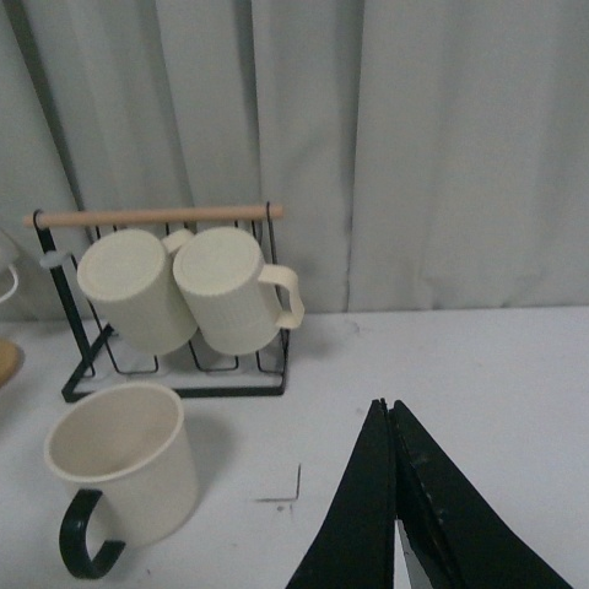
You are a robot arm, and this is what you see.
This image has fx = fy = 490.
Input: need width of the cup at 119,450
Use a full sentence.
Output: The cup at 119,450 measures 8.4 cm across.
